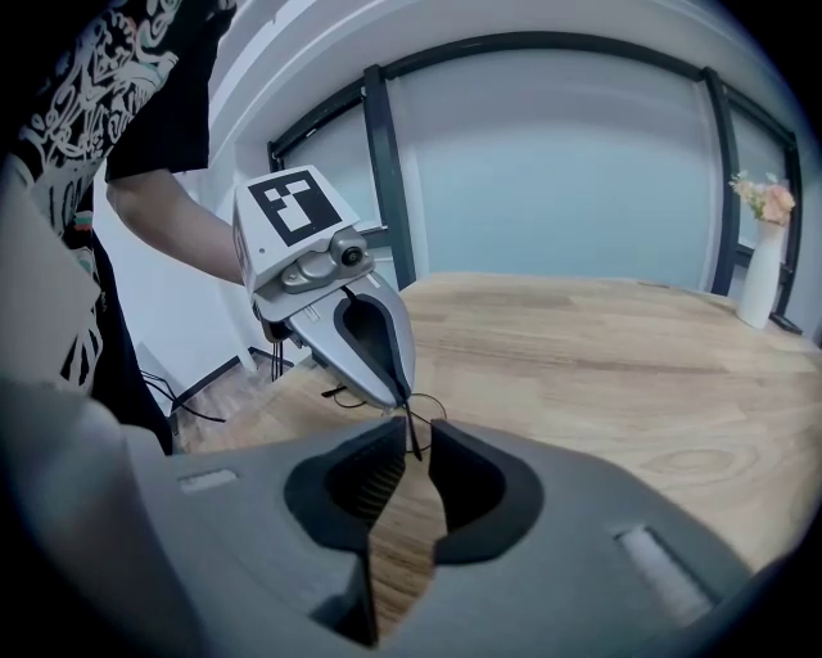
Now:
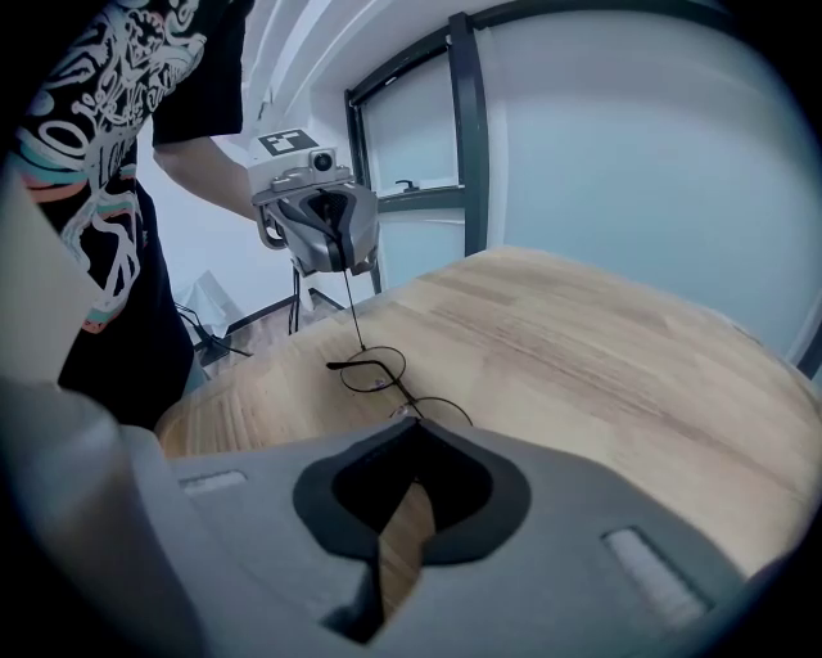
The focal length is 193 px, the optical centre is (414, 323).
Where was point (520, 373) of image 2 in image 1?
[462, 365]
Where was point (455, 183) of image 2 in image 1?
[378, 224]
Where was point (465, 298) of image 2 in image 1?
[409, 324]
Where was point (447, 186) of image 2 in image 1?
[372, 229]
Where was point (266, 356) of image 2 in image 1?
[253, 410]
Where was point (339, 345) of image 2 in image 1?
[318, 383]
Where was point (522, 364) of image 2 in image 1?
[462, 359]
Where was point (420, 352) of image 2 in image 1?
hidden
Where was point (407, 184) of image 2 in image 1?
hidden
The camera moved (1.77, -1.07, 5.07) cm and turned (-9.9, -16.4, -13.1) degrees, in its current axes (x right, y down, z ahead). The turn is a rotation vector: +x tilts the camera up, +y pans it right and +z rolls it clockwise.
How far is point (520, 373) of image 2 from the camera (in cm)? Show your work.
In image 1: (462, 365)
Lens distortion: too large to triangulate
Estimated depth ≈ 14.0 cm
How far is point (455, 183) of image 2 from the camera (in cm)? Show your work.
In image 1: (378, 224)
Lens distortion: too large to triangulate
Estimated depth ≈ 86.1 cm
